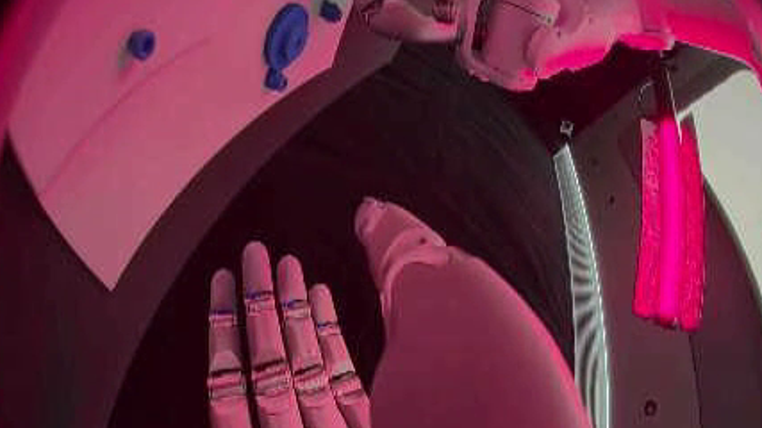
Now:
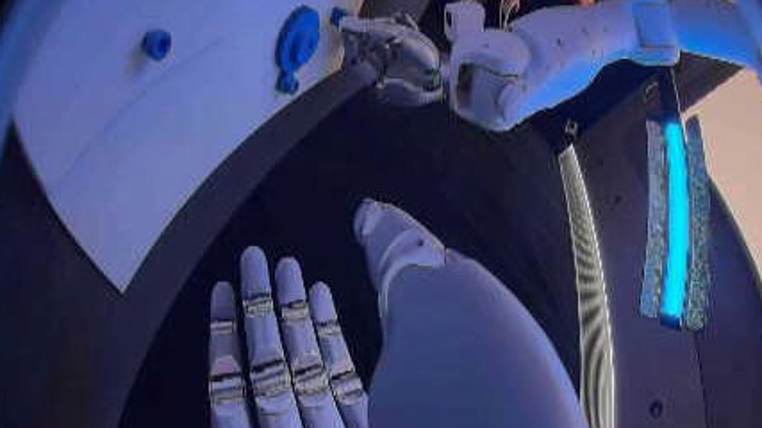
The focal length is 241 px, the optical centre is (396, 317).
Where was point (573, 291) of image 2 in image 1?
[568, 294]
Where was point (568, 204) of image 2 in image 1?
[563, 204]
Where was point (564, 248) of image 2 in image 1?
[560, 250]
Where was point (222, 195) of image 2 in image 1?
[210, 194]
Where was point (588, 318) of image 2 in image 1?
[583, 321]
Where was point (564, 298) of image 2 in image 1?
[559, 299]
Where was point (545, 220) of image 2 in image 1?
[540, 221]
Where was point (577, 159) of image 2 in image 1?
[572, 159]
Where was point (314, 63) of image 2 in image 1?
[303, 60]
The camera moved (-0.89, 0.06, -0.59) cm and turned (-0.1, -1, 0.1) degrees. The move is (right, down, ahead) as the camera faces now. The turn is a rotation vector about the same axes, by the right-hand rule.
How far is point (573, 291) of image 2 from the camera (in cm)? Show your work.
Same point in image 1: (568, 294)
Lens distortion: too large to triangulate
Depth by eye ≈ 128.5 cm
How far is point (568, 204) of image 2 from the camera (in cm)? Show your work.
Same point in image 1: (563, 204)
Lens distortion: too large to triangulate
Depth by eye ≈ 164.9 cm
